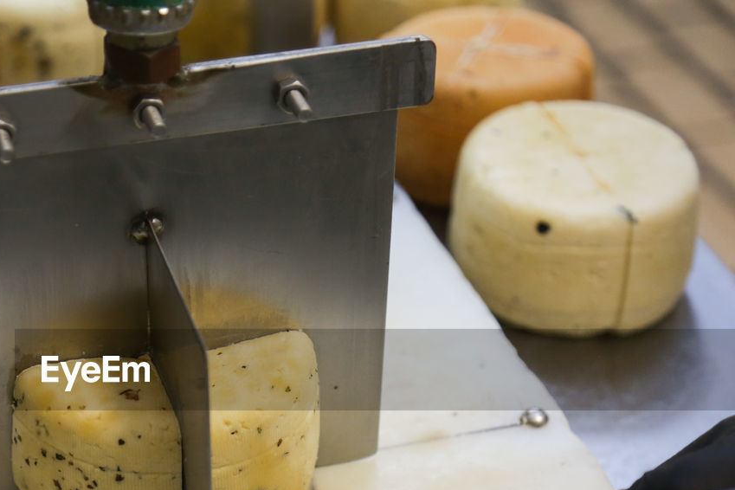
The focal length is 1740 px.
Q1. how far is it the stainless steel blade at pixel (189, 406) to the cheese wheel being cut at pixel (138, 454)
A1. 0.038 metres

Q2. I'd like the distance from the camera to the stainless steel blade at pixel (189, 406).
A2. 0.715 metres

